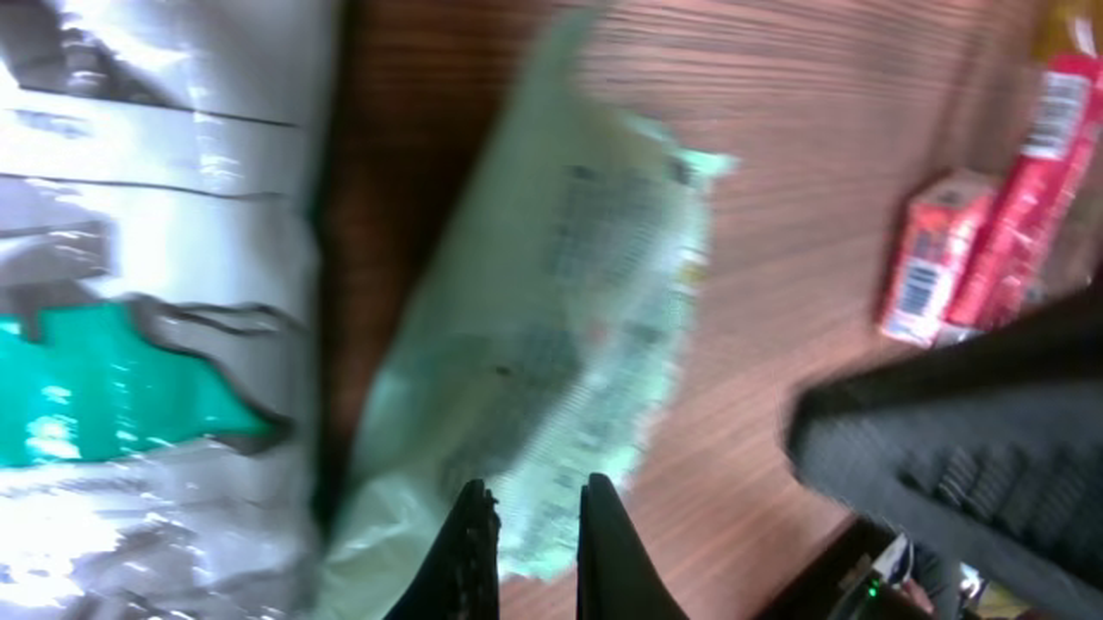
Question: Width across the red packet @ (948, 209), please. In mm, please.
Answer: 30 mm.

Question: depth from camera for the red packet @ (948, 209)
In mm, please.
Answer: 244 mm.

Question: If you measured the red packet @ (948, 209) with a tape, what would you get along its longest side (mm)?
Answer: 86 mm.

